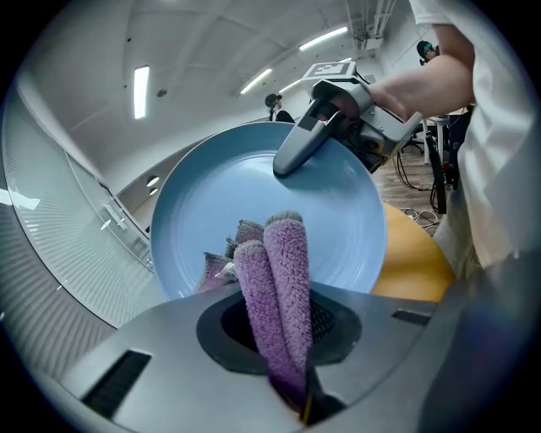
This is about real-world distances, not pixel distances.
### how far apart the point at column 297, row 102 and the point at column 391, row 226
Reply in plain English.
I'd say 7.59 m.

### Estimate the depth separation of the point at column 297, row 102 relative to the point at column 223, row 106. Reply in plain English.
The point at column 297, row 102 is farther by 1.48 m.

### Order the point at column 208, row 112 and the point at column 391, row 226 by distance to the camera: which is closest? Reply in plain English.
The point at column 391, row 226 is closer to the camera.

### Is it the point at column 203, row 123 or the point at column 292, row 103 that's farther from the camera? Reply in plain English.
The point at column 292, row 103 is farther.

